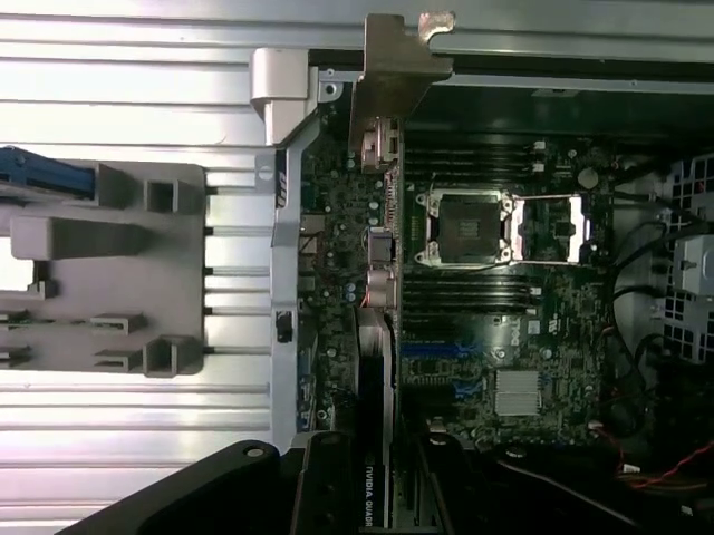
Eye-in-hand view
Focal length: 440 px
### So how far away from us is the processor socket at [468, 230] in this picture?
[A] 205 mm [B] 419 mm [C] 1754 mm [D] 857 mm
B

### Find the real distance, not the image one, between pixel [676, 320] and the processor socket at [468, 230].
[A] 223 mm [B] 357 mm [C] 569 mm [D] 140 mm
A

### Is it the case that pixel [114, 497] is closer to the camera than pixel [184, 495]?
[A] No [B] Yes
A

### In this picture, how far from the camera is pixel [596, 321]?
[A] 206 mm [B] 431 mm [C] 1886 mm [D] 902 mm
B

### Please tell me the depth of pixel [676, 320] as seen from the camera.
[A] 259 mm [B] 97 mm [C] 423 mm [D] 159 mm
C

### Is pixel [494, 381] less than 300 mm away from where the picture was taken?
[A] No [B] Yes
A

